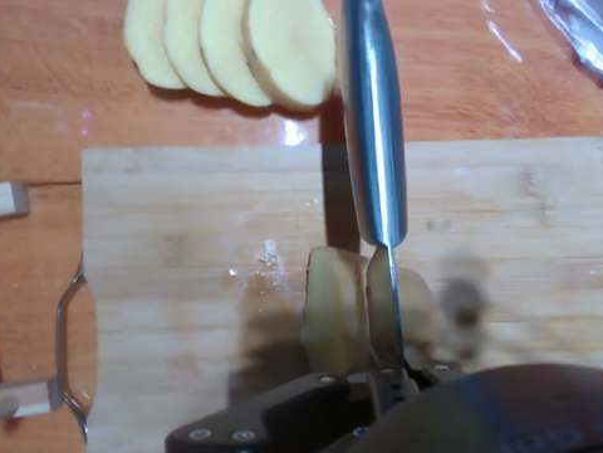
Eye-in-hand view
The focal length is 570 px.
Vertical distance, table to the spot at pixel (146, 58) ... 2.7 centimeters
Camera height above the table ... 36.4 centimeters
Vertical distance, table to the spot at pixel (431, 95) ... 0.0 centimeters
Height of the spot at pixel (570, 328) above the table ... 1.7 centimeters
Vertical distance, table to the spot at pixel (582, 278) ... 1.7 centimeters
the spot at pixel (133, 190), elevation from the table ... 1.7 centimeters
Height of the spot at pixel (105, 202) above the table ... 1.7 centimeters
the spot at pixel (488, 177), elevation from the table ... 1.8 centimeters
